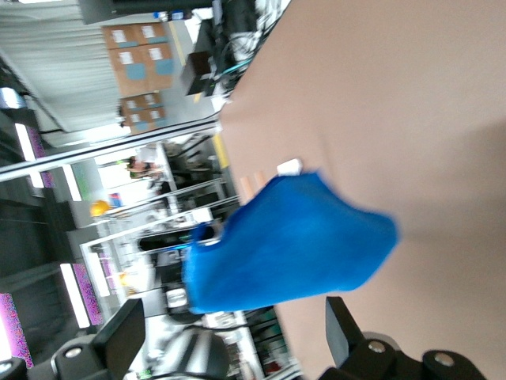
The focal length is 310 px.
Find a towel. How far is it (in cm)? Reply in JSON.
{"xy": [292, 246], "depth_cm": 24.2}
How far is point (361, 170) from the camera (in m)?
0.591
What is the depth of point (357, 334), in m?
0.114
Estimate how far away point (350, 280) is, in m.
0.255
